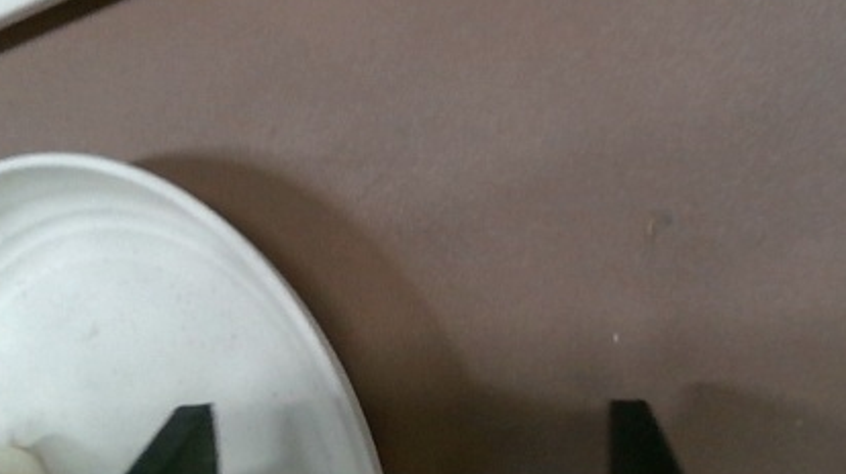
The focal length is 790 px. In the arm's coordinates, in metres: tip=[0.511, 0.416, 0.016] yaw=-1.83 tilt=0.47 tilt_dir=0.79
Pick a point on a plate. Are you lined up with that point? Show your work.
Plate: pixel (58, 299)
Going straight down, the gripper lands at: (449, 409)
Error right in the image ≈ -0.122 m
Error up in the image ≈ 0.022 m
Image right, in the arm's axes = (cos(yaw), sin(yaw)) = (cos(-1.83), sin(-1.83)) = (-0.256, -0.967)
Image up, in the arm's axes = (-sin(yaw), cos(yaw)) = (0.967, -0.256)
Move = error right * image right + error up * image up = -0.122 * (-0.256, -0.967) + 0.022 * (0.967, -0.256) = (0.053, 0.112) m
New position = tip + move = (0.511, 0.416) + (0.053, 0.112) = (0.564, 0.528) m
Length of the move = sqrt(0.053^2 + 0.112^2) = 0.124 m
Lined up (within 0.02 m)? 0.124 >= 0.02, so no
